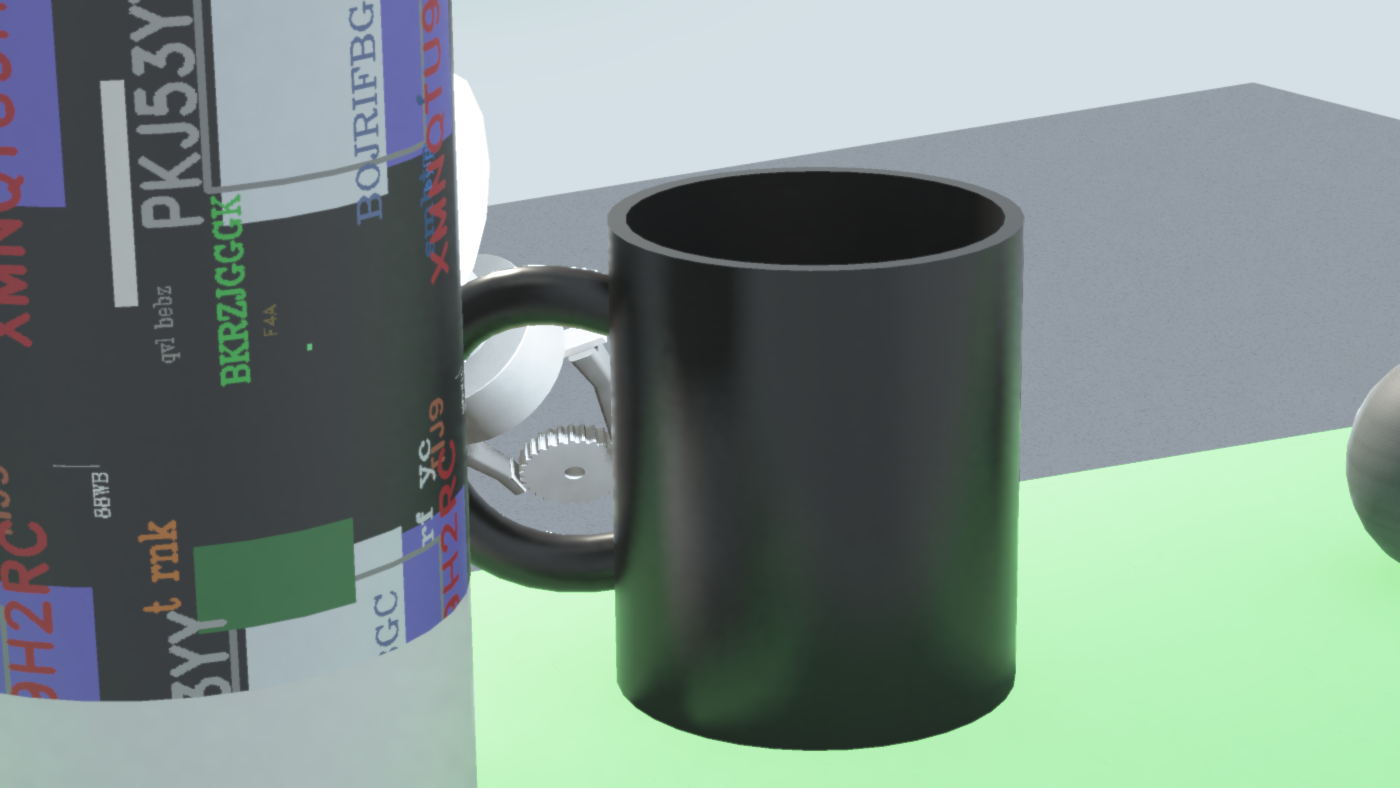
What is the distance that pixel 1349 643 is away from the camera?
569 mm

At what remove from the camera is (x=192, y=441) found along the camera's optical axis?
437mm

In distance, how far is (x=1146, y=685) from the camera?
0.55 metres

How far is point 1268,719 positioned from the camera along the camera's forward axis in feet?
1.76

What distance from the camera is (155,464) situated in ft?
1.43

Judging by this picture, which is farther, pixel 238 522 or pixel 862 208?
pixel 862 208

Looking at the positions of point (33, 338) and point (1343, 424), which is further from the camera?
point (1343, 424)

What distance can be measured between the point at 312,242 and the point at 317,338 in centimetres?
1.3

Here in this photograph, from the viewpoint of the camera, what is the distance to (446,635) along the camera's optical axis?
1.560ft

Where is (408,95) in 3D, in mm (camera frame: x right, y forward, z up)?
(-39, 446, 40)

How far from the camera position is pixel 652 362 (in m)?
0.52

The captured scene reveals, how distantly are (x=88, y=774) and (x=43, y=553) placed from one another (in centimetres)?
3.2

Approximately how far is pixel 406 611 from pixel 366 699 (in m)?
0.01

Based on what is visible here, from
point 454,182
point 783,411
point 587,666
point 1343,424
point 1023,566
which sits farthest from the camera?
point 1343,424

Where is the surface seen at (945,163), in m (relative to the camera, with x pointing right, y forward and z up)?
(0.485, 6.597, 0.456)

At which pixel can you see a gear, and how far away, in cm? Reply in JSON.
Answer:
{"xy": [568, 464], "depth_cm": 164.1}

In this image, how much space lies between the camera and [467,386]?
153.1cm

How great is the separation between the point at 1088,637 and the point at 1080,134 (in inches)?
248.81
